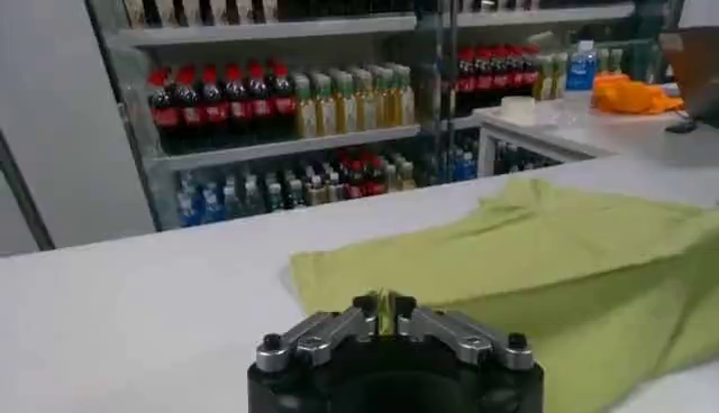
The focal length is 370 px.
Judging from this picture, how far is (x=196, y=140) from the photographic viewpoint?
118.3cm

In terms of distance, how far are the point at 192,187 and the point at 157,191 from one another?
198mm

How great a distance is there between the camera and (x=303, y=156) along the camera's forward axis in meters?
1.473

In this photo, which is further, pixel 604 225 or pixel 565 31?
pixel 565 31

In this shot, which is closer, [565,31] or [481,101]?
[481,101]

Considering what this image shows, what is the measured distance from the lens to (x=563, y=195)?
1.838 ft

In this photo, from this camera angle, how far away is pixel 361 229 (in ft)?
1.667

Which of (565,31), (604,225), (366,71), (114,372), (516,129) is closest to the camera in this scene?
(114,372)

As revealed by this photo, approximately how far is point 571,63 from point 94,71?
5.480 ft

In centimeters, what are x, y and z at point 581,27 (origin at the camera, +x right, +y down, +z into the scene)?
(104.2, -86.9, 173.6)

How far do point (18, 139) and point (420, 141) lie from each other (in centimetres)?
159.7

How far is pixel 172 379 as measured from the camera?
0.295m

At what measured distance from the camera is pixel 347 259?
43.8 centimetres

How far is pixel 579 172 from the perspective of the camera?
661 millimetres

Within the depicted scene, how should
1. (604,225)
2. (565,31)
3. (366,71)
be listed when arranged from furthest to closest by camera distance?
(565,31) → (366,71) → (604,225)

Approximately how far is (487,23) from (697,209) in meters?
1.058

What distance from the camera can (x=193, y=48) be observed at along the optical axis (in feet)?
4.294

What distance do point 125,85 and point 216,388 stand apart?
999 millimetres

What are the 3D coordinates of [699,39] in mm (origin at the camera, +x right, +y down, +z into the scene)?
(728, -369, 795)

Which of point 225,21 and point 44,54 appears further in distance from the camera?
point 44,54

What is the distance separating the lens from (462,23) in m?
1.264

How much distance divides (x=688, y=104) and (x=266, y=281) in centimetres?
114.6

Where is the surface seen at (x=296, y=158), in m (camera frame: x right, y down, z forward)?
(-0.256, -0.208, 1.467)
